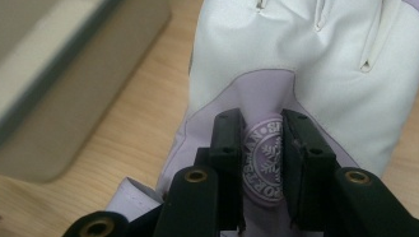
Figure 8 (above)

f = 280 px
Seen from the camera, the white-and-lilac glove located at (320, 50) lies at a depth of 120 mm.
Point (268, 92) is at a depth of 109 mm.
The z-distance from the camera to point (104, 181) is 257 mm.
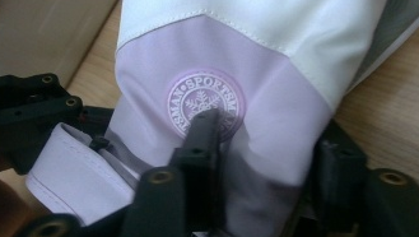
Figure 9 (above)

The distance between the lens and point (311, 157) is 81 mm.
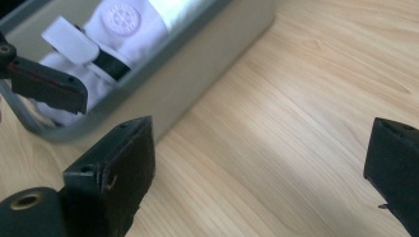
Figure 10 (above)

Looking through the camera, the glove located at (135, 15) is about 271 mm away.
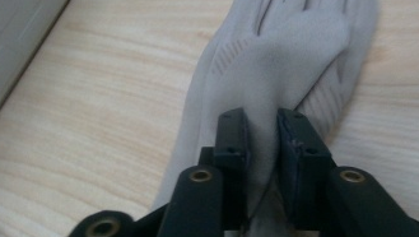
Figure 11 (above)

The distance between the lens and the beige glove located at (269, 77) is 103 mm.
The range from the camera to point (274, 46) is 113 mm.
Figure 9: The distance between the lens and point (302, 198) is 89 mm.
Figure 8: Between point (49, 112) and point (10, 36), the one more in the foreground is point (49, 112).
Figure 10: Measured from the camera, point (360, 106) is 232 mm away.
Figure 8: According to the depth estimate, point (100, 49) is 253 mm from the camera.
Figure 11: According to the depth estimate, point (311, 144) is 73 mm from the camera.
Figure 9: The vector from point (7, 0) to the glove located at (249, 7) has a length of 184 mm.
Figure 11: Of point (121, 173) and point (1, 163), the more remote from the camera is point (1, 163).
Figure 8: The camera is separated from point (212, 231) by 52 mm.
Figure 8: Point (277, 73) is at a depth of 109 mm.
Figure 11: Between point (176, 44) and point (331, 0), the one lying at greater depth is point (176, 44).
